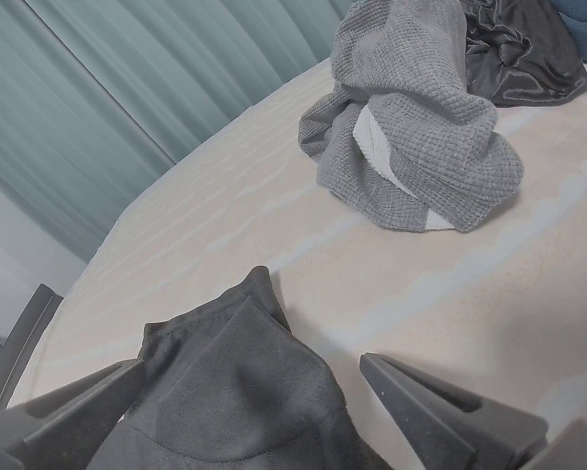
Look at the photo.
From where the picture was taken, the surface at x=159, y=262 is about 318 millimeters away.
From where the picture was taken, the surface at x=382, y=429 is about 82 millimeters away.
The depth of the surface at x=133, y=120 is 1051 millimeters.
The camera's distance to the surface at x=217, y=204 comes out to 341 millimeters.
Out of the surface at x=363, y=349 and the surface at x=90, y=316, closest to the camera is the surface at x=363, y=349.
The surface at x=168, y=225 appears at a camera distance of 413 millimeters.
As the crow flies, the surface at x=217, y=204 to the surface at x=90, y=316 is 350 millimeters.
